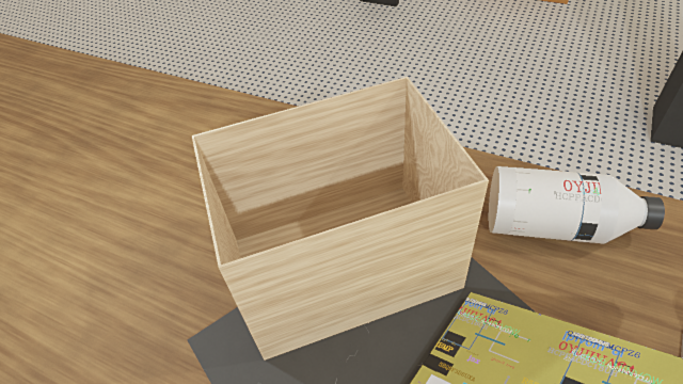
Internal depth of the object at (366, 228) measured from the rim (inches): 5.6 inches
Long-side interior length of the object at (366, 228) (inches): 7.2 inches
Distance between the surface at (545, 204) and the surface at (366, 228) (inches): 7.6 inches
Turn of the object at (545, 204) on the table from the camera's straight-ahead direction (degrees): 75°
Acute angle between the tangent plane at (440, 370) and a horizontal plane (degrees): 23°
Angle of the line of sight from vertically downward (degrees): 42°
